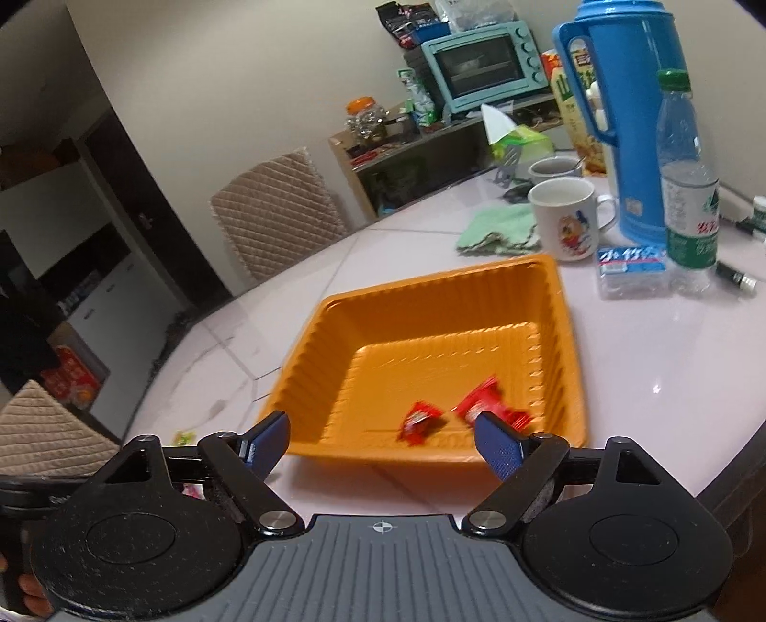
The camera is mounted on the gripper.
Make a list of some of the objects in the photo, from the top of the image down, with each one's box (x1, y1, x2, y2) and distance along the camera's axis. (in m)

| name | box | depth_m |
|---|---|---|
| plastic jar | [346, 96, 387, 146] | 1.141 |
| beige quilted chair | [211, 148, 349, 283] | 1.236 |
| white mug | [528, 156, 584, 184] | 0.484 |
| white mug | [529, 177, 613, 261] | 0.339 |
| green cloth | [457, 203, 539, 255] | 0.456 |
| clear plastic box | [595, 245, 671, 300] | 0.290 |
| orange plastic basket | [261, 255, 586, 463] | 0.393 |
| red candy wrapper | [452, 376, 531, 431] | 0.285 |
| red candy wrapper | [398, 401, 443, 446] | 0.299 |

